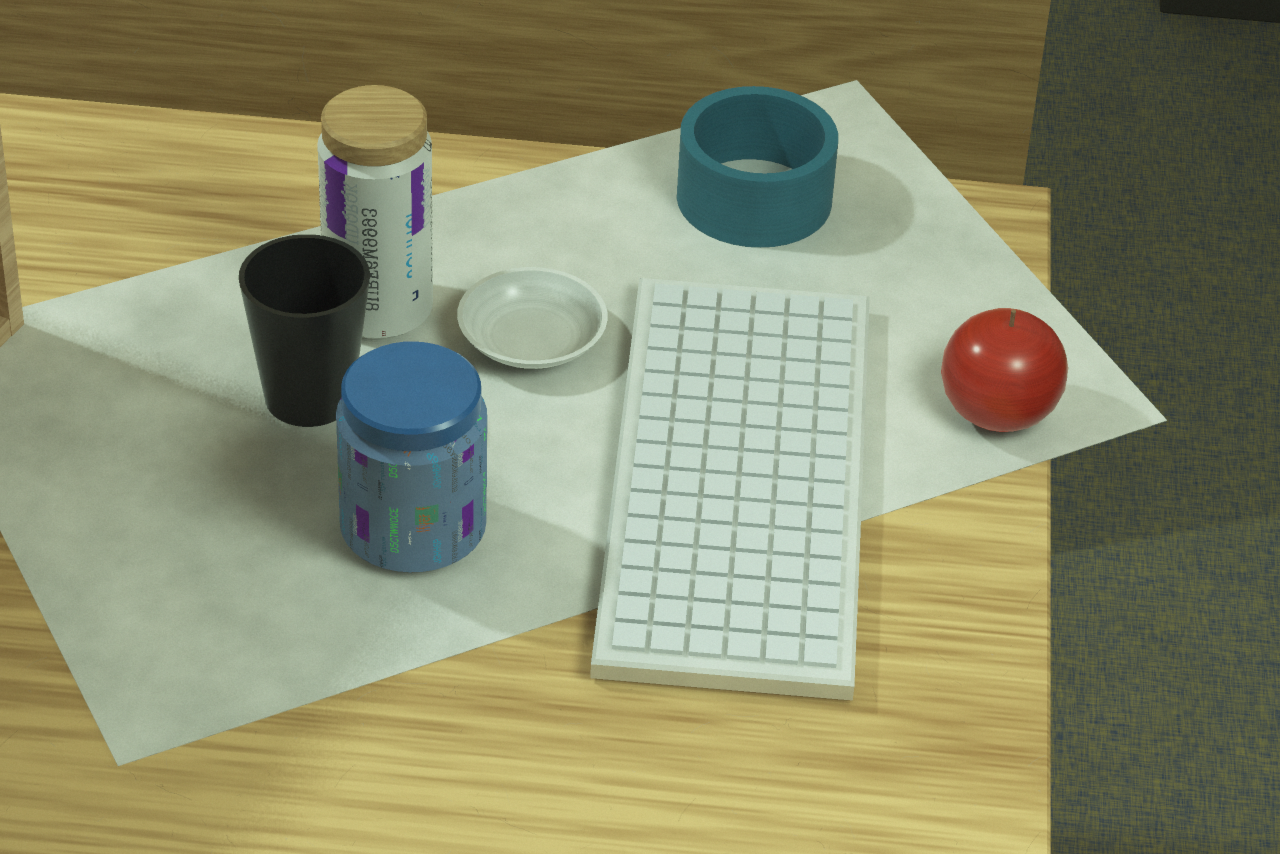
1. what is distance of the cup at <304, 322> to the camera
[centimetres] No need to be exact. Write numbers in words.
one hundred sixty-three centimetres
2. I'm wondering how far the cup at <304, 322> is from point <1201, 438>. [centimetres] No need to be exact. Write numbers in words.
one hundred twenty-one centimetres
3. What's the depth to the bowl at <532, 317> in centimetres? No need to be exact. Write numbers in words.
one hundred seventy-six centimetres
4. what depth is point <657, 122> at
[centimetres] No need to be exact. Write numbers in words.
two hundred twenty-six centimetres
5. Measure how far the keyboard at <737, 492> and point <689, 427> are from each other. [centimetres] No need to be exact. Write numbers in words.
five centimetres
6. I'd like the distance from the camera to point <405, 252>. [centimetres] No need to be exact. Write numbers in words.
one hundred seventy-one centimetres
